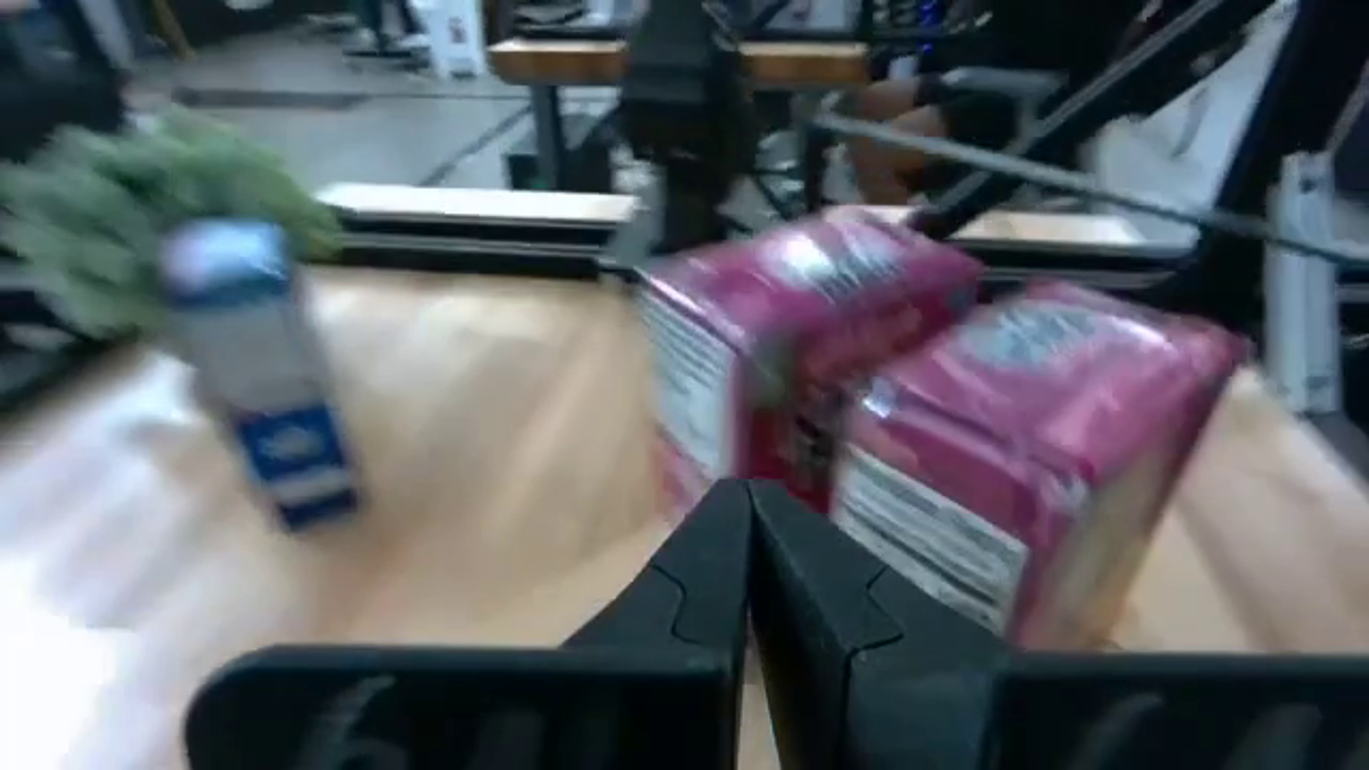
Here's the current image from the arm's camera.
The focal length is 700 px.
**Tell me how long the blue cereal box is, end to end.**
I'd guess 14.2 cm.

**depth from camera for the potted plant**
36.3 cm.

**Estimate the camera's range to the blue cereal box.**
The camera is 27.1 cm from the blue cereal box.

